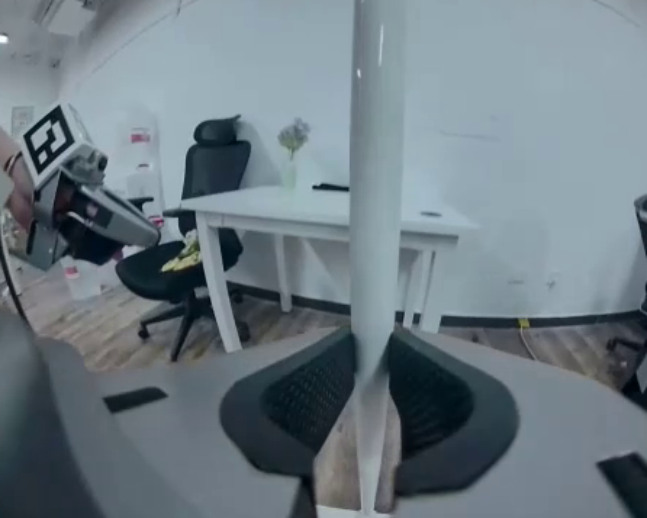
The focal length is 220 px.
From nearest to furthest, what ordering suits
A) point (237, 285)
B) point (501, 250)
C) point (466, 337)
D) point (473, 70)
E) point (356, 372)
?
point (356, 372) < point (473, 70) < point (501, 250) < point (466, 337) < point (237, 285)

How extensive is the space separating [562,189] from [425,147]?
75.7cm

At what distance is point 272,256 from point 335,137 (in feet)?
2.51

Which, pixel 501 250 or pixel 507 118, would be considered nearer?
pixel 507 118

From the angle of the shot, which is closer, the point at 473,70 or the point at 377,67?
the point at 377,67

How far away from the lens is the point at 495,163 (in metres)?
0.74

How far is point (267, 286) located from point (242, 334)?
1.226 feet

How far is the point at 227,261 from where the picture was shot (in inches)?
45.11

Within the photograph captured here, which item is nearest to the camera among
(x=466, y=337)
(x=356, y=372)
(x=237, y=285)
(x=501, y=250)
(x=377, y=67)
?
(x=377, y=67)

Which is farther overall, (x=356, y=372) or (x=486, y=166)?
(x=486, y=166)

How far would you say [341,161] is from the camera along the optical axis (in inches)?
39.88

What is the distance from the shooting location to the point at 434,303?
531mm

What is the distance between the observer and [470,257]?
950mm

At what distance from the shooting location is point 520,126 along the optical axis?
0.63 metres

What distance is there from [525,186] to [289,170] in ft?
3.65

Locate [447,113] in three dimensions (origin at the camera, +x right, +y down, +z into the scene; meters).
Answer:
(0.534, -0.649, 0.741)

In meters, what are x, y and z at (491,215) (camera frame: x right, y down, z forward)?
(0.795, -0.192, 0.838)

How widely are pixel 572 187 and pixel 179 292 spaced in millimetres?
1911

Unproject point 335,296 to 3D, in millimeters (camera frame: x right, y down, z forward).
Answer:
(69, 222, 1301)

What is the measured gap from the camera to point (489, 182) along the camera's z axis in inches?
30.86

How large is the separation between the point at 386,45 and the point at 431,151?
0.99 m

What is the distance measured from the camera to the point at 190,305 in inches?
45.18

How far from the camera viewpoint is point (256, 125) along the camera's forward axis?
3.579 feet
